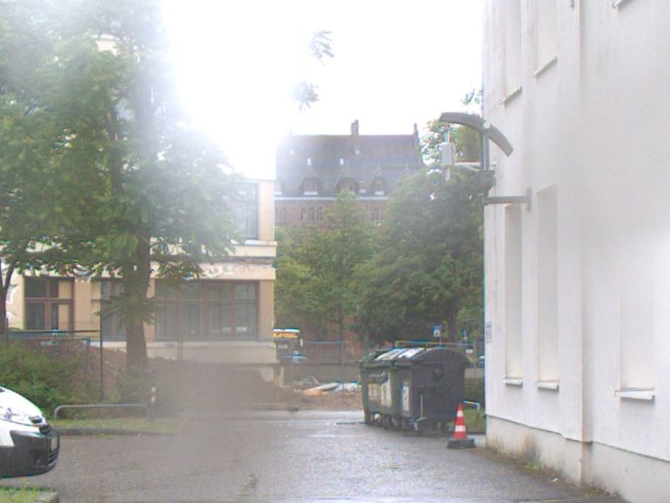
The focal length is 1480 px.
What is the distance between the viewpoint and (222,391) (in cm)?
5107

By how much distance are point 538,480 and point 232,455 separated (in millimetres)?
5479

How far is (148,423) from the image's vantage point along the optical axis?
91.4 feet

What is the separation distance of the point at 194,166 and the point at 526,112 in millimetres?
15861

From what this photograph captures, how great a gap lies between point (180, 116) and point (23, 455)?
1764cm

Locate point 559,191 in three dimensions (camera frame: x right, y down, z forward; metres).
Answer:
(2.73, -0.69, 18.69)

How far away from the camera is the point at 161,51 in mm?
30712

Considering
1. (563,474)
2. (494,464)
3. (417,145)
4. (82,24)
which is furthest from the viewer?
(417,145)

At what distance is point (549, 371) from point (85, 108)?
14903mm

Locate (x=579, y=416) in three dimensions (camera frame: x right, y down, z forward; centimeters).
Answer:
(263, 171, 1638)

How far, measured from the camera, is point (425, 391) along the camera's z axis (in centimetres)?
2551

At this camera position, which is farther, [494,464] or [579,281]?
[494,464]

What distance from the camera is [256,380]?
52835 mm

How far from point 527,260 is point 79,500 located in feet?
22.7

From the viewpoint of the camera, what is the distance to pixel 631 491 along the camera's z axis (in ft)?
48.1

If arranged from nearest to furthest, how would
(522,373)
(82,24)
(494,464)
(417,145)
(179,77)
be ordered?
1. (494,464)
2. (522,373)
3. (179,77)
4. (82,24)
5. (417,145)

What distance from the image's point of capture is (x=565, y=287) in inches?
669

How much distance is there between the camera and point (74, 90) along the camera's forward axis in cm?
3108

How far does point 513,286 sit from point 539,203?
7.34ft

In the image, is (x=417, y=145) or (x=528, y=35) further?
(x=417, y=145)

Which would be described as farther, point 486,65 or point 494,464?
point 486,65

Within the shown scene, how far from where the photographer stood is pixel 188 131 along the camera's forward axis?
104ft

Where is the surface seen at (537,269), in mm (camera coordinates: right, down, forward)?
(2496, 225, 18832)
